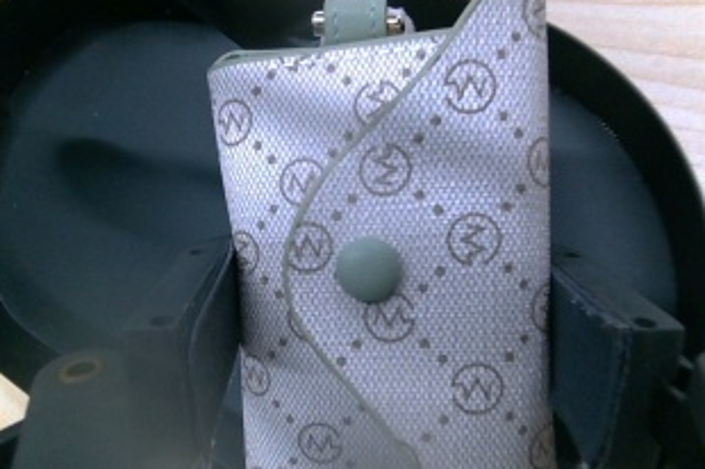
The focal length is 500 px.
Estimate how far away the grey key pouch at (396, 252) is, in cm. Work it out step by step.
Actual size ~ 5.2 cm
Endpoints: (236, 256), (545, 249)
Size in pixels = sqrt((545 - 236)**2 + (256 - 249)**2) = 309 px
Depth = focal length * actual size / size in pixels = 500 * 5.2 / 309 = 8.4 cm
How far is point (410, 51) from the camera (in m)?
0.076
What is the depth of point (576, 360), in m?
0.076
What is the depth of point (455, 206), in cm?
7.7
